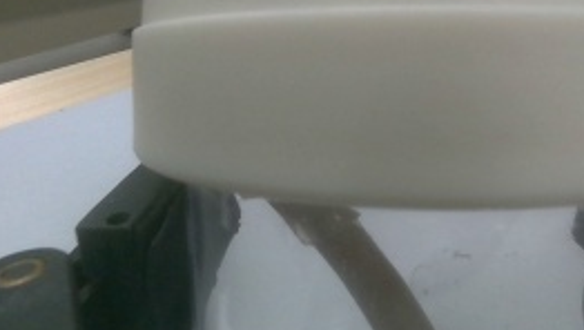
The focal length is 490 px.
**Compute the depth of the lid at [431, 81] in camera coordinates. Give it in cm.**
Estimated at 4.9 centimeters.

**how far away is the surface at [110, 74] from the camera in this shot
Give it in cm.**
It's 38.9 centimeters away.

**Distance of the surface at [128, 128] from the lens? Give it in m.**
About 0.288 meters from the camera.

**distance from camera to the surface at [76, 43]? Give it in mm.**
1440 millimeters or so.

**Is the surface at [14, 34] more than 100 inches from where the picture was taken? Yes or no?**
no

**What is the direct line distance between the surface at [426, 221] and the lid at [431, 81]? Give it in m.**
roughly 0.017 meters

